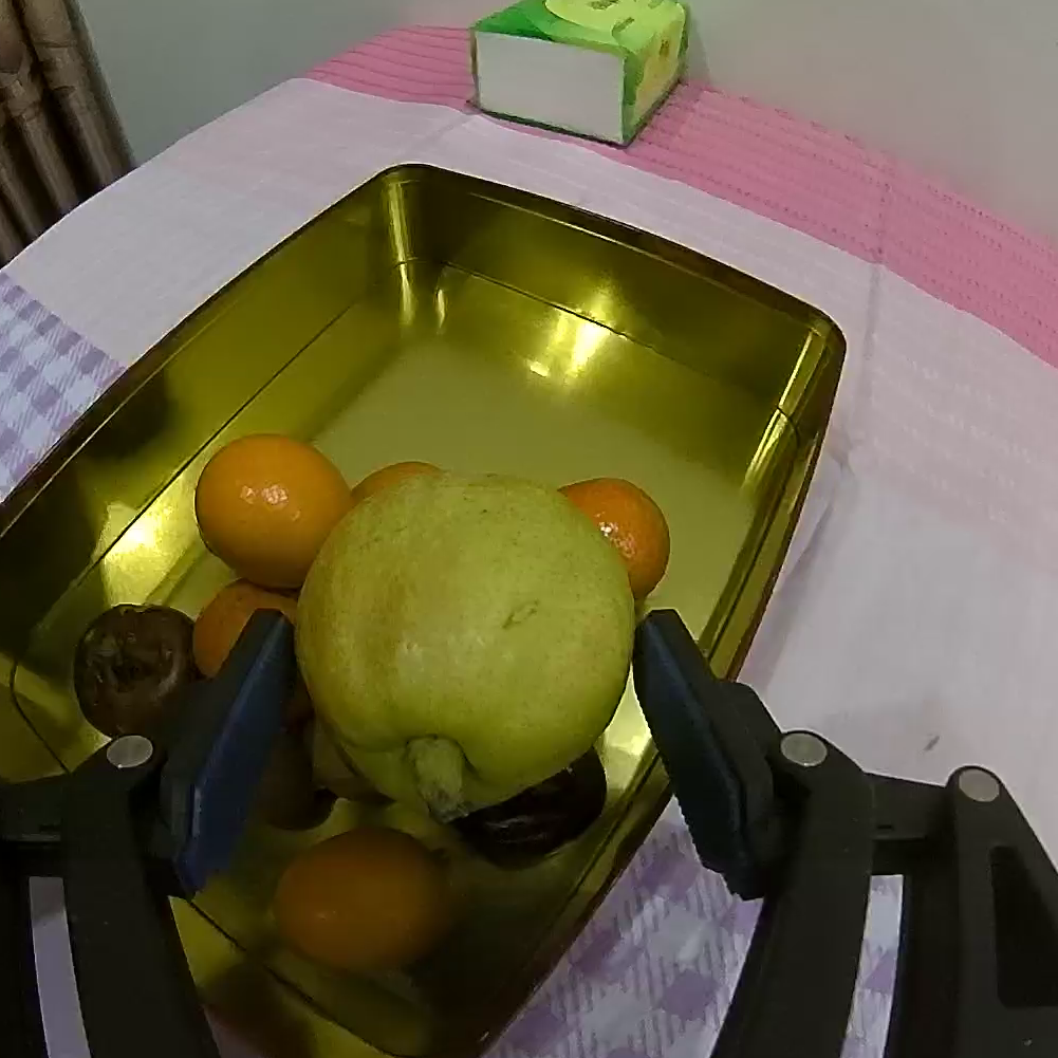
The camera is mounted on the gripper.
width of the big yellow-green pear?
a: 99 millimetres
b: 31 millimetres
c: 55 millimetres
c
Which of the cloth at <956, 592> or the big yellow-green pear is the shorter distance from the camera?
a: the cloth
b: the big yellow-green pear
b
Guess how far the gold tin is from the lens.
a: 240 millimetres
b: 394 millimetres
a
